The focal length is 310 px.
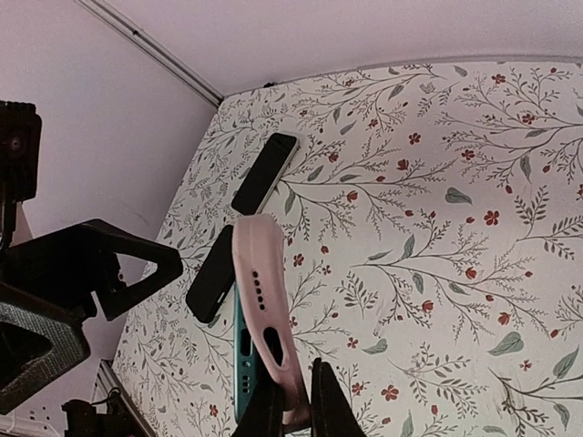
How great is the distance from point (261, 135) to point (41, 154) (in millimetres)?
456

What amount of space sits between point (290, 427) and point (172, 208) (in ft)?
2.07

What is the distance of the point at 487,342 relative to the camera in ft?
0.74

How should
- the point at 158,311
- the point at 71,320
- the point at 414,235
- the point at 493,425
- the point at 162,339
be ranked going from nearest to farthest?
the point at 71,320, the point at 493,425, the point at 414,235, the point at 162,339, the point at 158,311

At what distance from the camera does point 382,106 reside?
0.41 metres

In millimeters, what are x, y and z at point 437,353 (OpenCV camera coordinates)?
(136, 128, 251)

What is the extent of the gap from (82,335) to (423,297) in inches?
11.22

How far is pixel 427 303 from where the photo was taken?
277 mm

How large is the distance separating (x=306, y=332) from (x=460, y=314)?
17.3 cm

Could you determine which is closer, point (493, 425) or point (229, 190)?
point (493, 425)

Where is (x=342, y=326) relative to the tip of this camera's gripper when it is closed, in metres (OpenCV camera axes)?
(0.053, 0.066, 0.228)

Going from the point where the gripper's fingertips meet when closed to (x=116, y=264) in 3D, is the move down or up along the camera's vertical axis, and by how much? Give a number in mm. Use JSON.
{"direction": "up", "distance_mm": 21}

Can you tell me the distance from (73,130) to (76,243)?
51.7 centimetres

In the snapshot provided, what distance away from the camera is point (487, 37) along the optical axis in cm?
31.6

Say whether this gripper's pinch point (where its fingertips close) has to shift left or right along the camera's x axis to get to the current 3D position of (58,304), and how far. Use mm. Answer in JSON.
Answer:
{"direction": "left", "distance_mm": 144}

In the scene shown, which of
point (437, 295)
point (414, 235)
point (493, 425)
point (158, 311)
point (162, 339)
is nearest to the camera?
point (493, 425)

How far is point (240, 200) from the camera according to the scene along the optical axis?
0.50 meters

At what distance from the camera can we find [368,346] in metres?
0.29

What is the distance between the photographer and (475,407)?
8.17 inches

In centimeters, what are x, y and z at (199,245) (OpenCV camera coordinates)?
(-16.6, 5.0, 53.2)

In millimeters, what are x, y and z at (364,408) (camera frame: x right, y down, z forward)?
(72, 193, 267)

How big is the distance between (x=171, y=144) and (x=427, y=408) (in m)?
0.72

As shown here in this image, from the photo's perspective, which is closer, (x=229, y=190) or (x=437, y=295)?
(x=437, y=295)

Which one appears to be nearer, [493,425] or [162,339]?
[493,425]

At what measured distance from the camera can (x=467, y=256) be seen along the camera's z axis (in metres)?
0.27

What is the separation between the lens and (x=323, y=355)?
1.045ft

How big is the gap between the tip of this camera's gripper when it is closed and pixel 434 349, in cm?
22.1
